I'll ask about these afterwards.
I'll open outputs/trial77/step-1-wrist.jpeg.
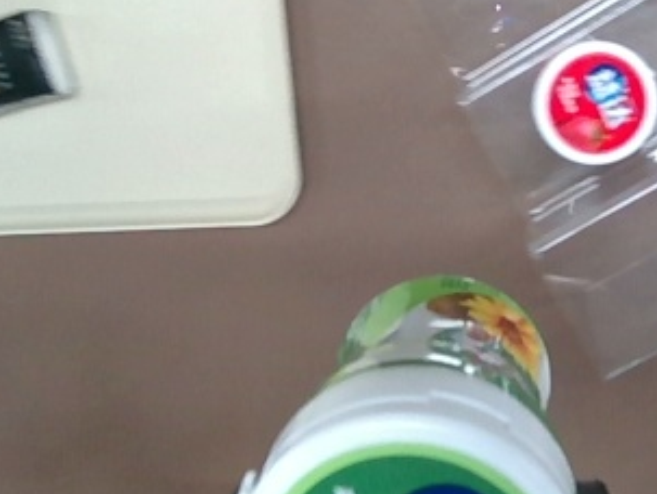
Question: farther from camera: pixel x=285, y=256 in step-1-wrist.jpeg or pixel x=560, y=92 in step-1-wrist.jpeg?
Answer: Pixel x=285, y=256 in step-1-wrist.jpeg

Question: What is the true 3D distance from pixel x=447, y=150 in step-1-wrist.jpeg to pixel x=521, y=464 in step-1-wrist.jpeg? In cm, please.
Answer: 44.0 centimeters

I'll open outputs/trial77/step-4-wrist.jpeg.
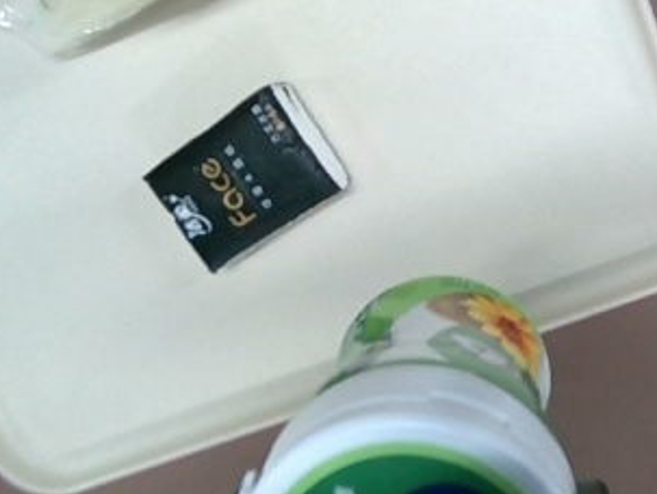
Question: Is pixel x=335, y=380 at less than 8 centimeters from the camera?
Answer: Nope

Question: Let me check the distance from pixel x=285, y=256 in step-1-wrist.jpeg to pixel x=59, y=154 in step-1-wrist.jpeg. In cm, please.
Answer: 16.8 centimeters

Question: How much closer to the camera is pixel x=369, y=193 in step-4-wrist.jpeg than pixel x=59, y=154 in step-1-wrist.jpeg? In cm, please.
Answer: 22.1 centimeters

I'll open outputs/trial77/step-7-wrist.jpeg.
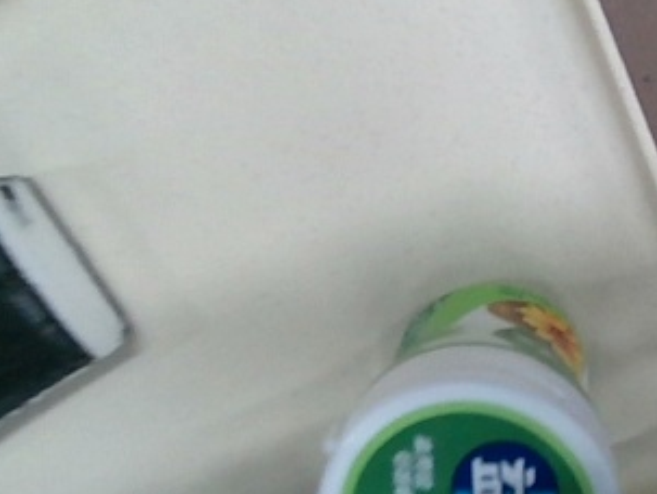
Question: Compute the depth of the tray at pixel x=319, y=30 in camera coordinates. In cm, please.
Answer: 22.0 centimeters

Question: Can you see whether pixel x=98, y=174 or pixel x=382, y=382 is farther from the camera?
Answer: Pixel x=98, y=174

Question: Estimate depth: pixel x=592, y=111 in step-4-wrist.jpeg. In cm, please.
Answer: 35.3 centimeters

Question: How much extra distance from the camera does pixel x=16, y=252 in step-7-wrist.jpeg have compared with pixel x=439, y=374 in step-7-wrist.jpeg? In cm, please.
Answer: 7.7 centimeters

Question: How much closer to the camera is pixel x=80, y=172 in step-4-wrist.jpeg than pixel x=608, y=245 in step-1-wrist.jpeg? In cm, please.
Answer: 11.7 centimeters

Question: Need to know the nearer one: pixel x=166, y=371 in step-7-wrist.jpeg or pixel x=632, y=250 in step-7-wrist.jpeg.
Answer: Pixel x=632, y=250 in step-7-wrist.jpeg

